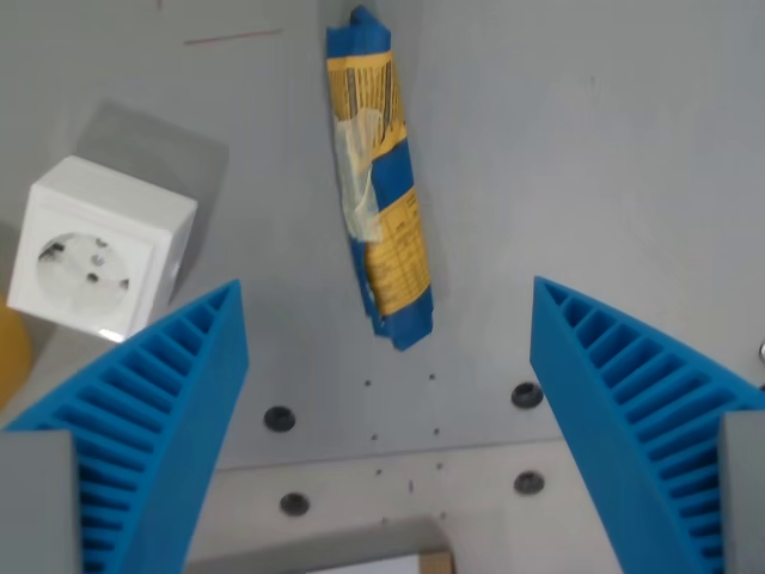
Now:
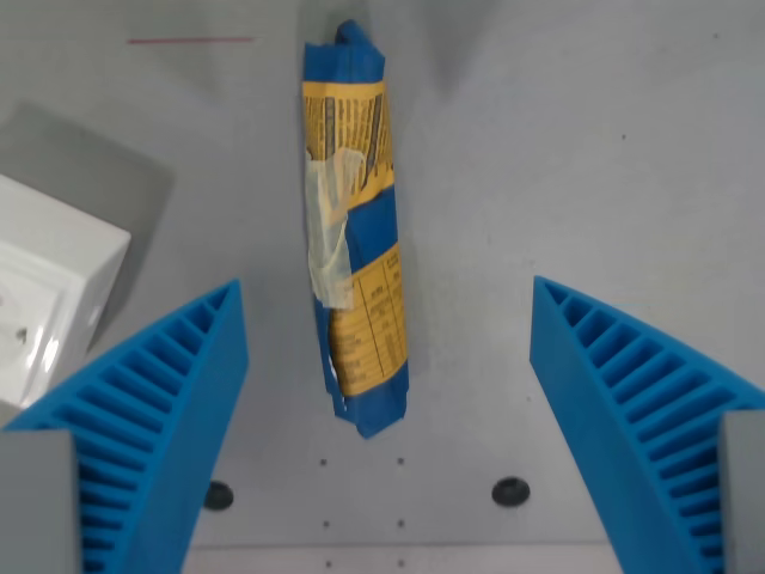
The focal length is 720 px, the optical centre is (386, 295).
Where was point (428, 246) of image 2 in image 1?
[439, 188]
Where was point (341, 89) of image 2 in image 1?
[358, 60]
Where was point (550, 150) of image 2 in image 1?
[532, 96]
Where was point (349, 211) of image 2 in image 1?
[373, 160]
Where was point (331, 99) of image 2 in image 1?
[351, 70]
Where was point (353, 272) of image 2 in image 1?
[380, 210]
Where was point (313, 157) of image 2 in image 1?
[340, 118]
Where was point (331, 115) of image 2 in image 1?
[352, 82]
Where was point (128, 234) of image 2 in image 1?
[195, 202]
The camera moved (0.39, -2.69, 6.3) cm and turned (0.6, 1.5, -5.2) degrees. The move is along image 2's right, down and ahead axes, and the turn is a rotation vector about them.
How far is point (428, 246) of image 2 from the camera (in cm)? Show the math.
Match in image 1: (439, 188)
Lens distortion: small
Corrected for the turn = (439, 188) rotated by (-0.6, -1.5, 5.2) degrees = (429, 200)
Shift in y = 200 - 246 = -46 px
Pixels from centre = 200 - 295 = -95 px
Depth = (focal length · move down - pixels from centre · move ahead) / shift = (720 · (-2.69) - (-95) · 6.3) / (-46) = (-1936.8 - (-598.5)) / (-46) = -1338.3 / (-46) = 29.1 cm
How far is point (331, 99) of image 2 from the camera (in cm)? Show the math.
Match in image 1: (351, 70)
Lens distortion: small
Corrected for the turn = (351, 70) rotated by (-0.6, -1.5, 5.2) degrees = (352, 75)
Shift in y = 75 - 99 = -24 px
Pixels from centre = 75 - 295 = -220 px
Depth = (focal length · move down - pixels from centre · move ahead) / shift = (720 · (-2.69) - (-220) · 6.3) / (-24) = (-1936.8 - (-1386)) / (-24) = -550.8 / (-24) = 22.9 cm
